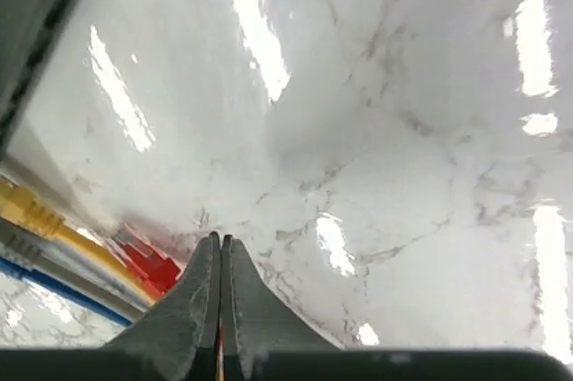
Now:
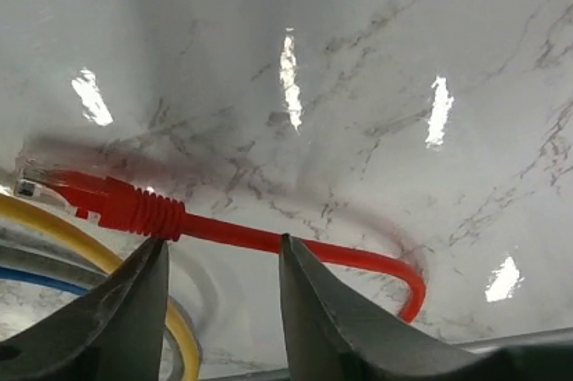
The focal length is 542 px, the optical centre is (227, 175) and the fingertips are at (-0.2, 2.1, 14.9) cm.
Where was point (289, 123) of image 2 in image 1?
[292, 240]
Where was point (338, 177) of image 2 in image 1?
[347, 296]
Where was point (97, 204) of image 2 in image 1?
[144, 264]
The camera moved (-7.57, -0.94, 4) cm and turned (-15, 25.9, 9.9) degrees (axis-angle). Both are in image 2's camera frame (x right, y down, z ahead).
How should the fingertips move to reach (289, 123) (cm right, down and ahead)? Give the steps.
In image 1: (292, 240)
Lens distortion: small
Without the rotation = (292, 240) rotated by (15, -25.9, -9.9) degrees = (37, 105)
Parallax in x = 37 - 289 = -252 px
Pixels from centre = 37 - 227 = -190 px
Depth = (focal length * move right - pixels from centre * move ahead) / parallax = (542 * (-7.57) - (-190) * 4) / (-252) = (-4102.94 - (-760)) / (-252) = -3342.94 / (-252) = 13.3 cm
Right of the camera = (x - centre x) * depth / focal length = (289 - 227) * 13.3 / 542 = 1.5 cm
Down from the camera = (y - centre y) * depth / focal length = (123 - 175) * 13.3 / 542 = -1.3 cm
Offset = (right, down, depth) - fingertips = (1.5, -1.3, 13.3) - (-0.2, 2.1, 14.9) = (1.7, -3.4, -1.6) cm
Between the fingers? no
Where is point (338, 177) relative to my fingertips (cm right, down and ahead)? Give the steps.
In image 1: (347, 296)
Lens distortion: small
Without the rotation = (347, 296) rotated by (15, -25.9, -9.9) degrees = (104, 150)
Parallax in x = 104 - 338 = -234 px
Pixels from centre = 104 - 227 = -123 px
Depth = (focal length * move right - pixels from centre * move ahead) / parallax = (542 * (-7.57) - (-123) * 4) / (-234) = (-4102.94 - (-492)) / (-234) = -3610.94 / (-234) = 15.4 cm
Right of the camera = (x - centre x) * depth / focal length = (338 - 227) * 15.4 / 542 = 3.2 cm
Down from the camera = (y - centre y) * depth / focal length = (177 - 175) * 15.4 / 542 = 0.1 cm
Offset = (right, down, depth) - fingertips = (3.2, 0.1, 15.4) - (-0.2, 2.1, 14.9) = (3.4, -2.0, 0.5) cm
Between the fingers? no
